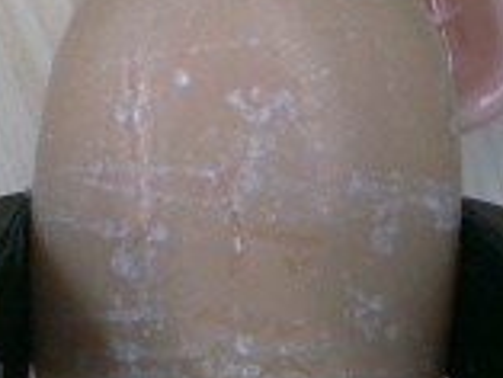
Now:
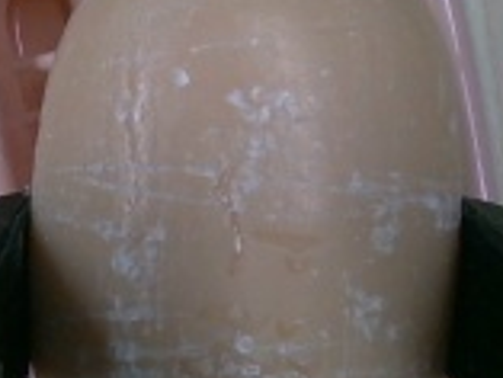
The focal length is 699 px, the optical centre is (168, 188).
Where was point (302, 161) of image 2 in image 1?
moved
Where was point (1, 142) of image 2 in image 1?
out of view
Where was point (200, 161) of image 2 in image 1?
moved
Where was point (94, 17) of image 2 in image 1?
moved
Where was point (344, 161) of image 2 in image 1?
moved
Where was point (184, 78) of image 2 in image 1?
moved
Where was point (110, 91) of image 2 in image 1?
moved
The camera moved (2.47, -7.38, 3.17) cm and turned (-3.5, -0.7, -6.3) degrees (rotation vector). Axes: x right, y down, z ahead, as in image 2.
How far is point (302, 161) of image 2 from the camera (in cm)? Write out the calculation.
Match in image 1: it moved, so can't triangulate
Depth by eye ≈ 7.4 cm
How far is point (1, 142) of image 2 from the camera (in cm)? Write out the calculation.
Match in image 1: out of view, so can't triangulate
Depth by eye ≈ 11.4 cm
